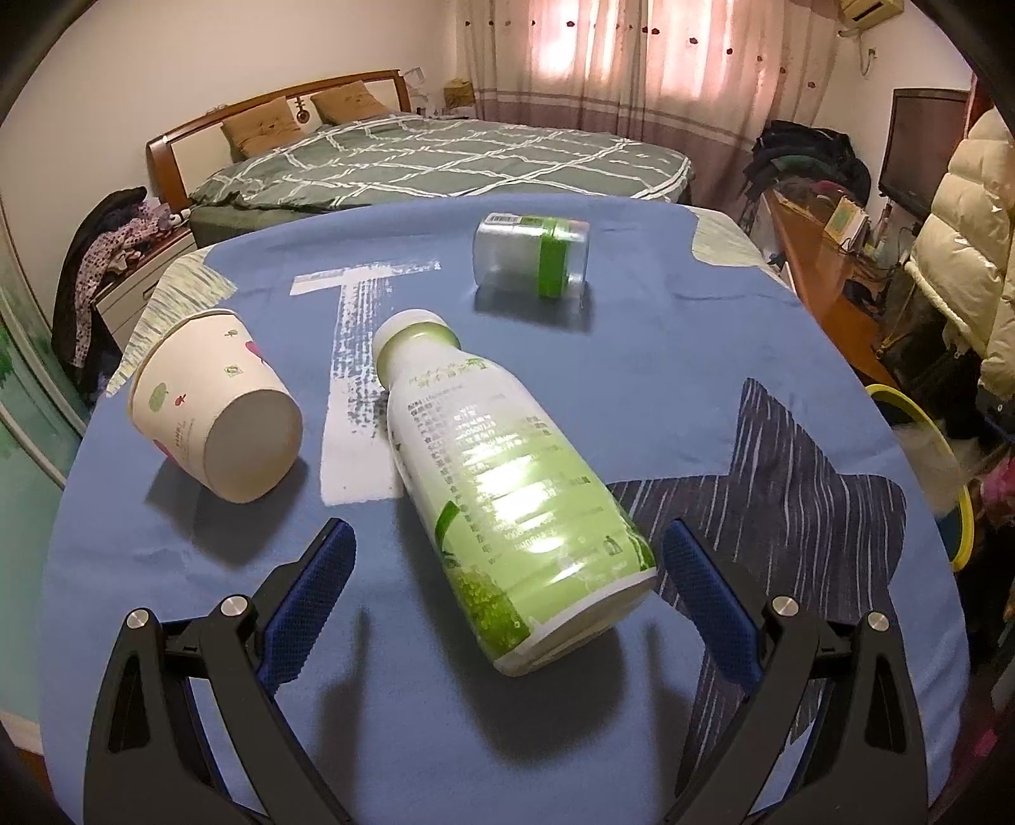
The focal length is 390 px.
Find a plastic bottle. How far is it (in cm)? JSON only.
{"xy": [544, 560], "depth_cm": 8.3}
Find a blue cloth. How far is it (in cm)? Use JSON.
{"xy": [396, 706], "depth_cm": 10.2}
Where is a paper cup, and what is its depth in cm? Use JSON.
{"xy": [209, 402], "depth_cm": 11.6}
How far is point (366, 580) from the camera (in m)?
0.131
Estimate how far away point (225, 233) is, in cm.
114.4
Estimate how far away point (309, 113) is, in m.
1.612
